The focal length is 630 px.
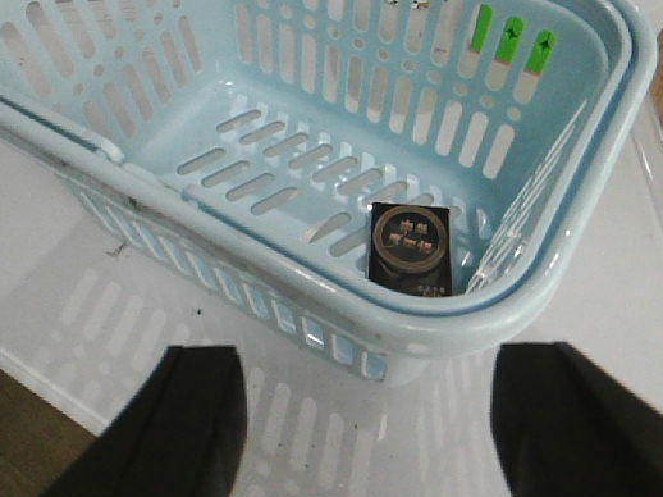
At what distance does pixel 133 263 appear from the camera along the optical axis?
44.0 cm

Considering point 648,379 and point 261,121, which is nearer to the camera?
point 648,379

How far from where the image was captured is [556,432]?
0.089 m

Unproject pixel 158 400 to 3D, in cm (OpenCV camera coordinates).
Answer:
(-2.6, 2.3, 9.8)

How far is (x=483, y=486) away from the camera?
0.377 meters

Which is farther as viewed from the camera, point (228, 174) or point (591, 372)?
point (228, 174)

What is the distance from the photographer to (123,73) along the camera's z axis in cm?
42.0

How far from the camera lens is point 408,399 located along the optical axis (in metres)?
0.400

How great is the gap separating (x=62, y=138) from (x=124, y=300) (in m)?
0.186

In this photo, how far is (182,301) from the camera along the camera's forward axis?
1.402ft

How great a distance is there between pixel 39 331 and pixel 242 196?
15.8 cm

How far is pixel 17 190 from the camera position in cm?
46.7

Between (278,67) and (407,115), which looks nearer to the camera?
(407,115)

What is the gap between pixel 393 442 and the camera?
388 millimetres

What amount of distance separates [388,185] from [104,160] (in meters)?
0.250

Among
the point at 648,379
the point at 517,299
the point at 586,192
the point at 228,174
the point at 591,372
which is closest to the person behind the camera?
the point at 591,372

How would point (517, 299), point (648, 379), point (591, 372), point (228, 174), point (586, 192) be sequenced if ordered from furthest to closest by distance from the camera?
1. point (228, 174)
2. point (648, 379)
3. point (586, 192)
4. point (517, 299)
5. point (591, 372)

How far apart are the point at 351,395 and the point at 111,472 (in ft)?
1.071

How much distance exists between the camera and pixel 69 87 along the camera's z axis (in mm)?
384

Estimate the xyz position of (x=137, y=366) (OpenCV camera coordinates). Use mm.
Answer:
(-122, 74, 407)

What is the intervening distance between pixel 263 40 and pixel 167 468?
429mm

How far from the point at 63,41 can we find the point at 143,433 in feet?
1.068

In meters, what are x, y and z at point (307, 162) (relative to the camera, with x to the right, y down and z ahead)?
(-0.018, -0.066, 0.478)
